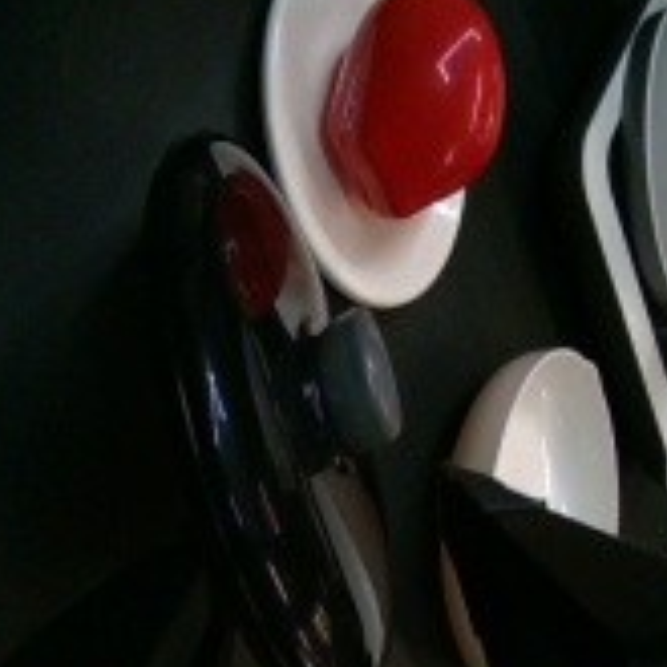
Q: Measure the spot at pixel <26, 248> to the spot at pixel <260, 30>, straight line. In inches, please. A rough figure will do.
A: 4 in
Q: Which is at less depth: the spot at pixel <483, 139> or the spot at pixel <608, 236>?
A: the spot at pixel <483, 139>
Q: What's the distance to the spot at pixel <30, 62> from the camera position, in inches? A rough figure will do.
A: 7 in
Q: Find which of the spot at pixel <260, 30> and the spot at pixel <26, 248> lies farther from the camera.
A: the spot at pixel <260, 30>
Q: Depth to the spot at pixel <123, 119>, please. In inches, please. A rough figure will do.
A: 7 in
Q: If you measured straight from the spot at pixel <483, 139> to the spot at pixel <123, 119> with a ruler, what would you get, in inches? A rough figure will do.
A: 4 in
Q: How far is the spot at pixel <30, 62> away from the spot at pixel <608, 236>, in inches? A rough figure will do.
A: 10 in
